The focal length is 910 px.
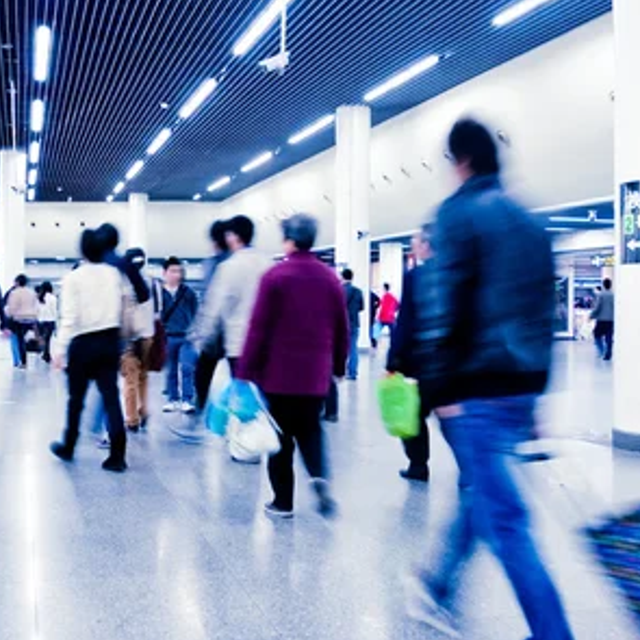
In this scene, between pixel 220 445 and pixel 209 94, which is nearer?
pixel 220 445

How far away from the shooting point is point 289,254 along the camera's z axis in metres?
4.59

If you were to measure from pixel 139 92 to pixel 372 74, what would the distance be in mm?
4776

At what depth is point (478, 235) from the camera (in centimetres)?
251

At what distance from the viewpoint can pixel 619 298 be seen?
7392 millimetres

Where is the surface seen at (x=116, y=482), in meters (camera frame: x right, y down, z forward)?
(-1.28, 1.02, 5.60)

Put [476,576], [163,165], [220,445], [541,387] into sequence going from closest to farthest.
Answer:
[541,387]
[476,576]
[220,445]
[163,165]

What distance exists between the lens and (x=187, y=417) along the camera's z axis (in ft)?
29.7

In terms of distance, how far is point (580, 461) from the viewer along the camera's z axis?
22.0 feet

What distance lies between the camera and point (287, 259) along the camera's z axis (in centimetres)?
452

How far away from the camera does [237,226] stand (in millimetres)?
5730

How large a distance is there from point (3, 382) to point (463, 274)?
11070 millimetres

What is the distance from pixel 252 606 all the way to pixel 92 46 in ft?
43.9

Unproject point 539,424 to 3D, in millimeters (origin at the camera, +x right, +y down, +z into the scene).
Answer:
(609, 293, 2681)

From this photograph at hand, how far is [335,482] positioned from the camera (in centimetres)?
574

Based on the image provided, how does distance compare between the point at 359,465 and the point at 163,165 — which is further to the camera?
the point at 163,165

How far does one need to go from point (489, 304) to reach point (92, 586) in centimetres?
198

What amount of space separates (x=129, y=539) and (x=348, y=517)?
1.18m

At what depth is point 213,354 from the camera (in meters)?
6.09

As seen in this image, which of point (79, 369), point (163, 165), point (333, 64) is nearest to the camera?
point (79, 369)

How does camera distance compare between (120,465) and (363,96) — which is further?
(363,96)

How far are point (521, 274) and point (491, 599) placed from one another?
1526 mm

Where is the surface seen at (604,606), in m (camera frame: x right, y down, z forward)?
(1.03, 1.06, 3.55)
